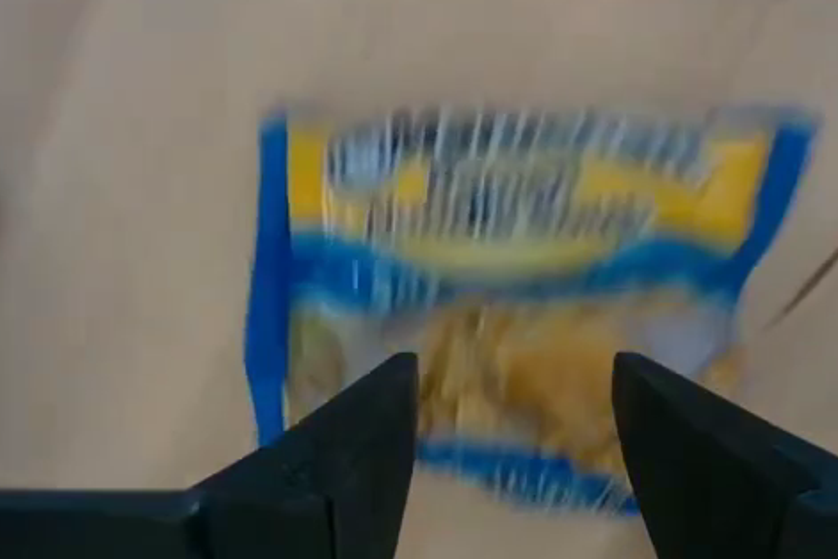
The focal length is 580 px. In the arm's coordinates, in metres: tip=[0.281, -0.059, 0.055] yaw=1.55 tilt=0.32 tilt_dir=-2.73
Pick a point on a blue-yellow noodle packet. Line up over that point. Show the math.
Blue-yellow noodle packet: pixel (513, 243)
Where the gripper would land: (524, 325)
Error right in the image ≈ -0.003 m
Error up in the image ≈ 0.024 m
Image right, in the arm's axes = (cos(yaw), sin(yaw)) = (cos(1.55), sin(1.55)) = (0.021, 1.000)
Image up, in the arm's axes = (-sin(yaw), cos(yaw)) = (-1.000, 0.021)
Move = error right * image right + error up * image up = -0.003 * (0.021, 1.000) + 0.024 * (-1.000, 0.021) = (-0.024, -0.002) m
Target = tip + move = (0.281, -0.059) + (-0.024, -0.002) = (0.257, -0.061) m
Distance to move = sqrt((-0.024)^2 + (-0.002)^2) = 0.024 m
Lined up already (within 0.02 m)? 0.024 >= 0.02, so no
